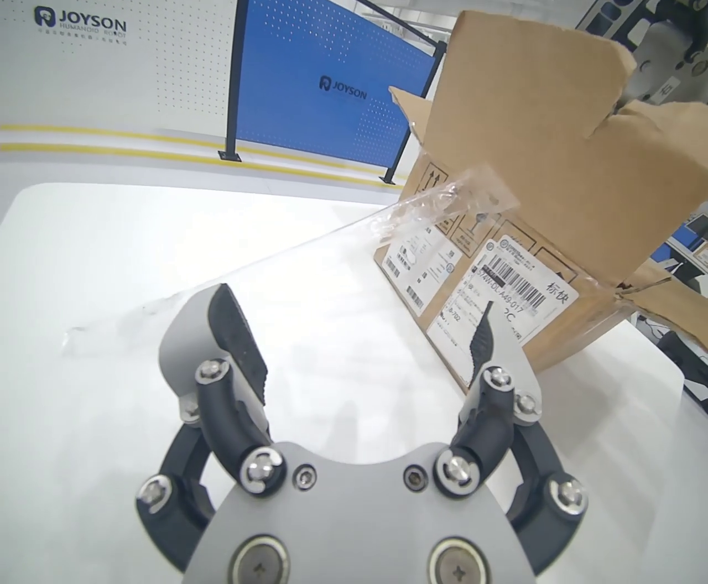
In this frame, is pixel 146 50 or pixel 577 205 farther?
pixel 146 50

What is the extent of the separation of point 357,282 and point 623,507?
0.37 meters

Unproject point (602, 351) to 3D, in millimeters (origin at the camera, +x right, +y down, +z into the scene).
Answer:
(410, 99, 424)

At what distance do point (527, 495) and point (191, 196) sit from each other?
43.7cm

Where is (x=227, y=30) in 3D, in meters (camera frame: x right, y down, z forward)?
(-0.745, -1.466, 1.364)

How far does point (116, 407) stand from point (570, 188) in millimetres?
335

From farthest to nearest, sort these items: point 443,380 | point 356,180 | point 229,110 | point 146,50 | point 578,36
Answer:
point 356,180, point 229,110, point 146,50, point 443,380, point 578,36

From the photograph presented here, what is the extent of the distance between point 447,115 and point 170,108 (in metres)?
2.02

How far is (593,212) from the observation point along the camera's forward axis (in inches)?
6.40

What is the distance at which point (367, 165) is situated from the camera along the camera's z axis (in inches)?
100.63

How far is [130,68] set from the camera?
129.1cm

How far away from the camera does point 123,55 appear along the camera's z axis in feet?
4.05

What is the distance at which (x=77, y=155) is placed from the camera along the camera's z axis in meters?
1.30

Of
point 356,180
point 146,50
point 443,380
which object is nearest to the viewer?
point 443,380

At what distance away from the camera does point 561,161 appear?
170mm

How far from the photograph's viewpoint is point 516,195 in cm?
20.7

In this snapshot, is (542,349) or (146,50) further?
(146,50)

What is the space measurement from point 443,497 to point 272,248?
0.33 meters

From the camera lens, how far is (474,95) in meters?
0.21

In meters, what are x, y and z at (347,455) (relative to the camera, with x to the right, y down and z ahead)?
(-0.009, 0.121, 0.193)

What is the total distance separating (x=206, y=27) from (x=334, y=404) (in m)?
2.05

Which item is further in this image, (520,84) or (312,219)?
(312,219)

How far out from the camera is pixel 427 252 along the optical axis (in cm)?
29.8
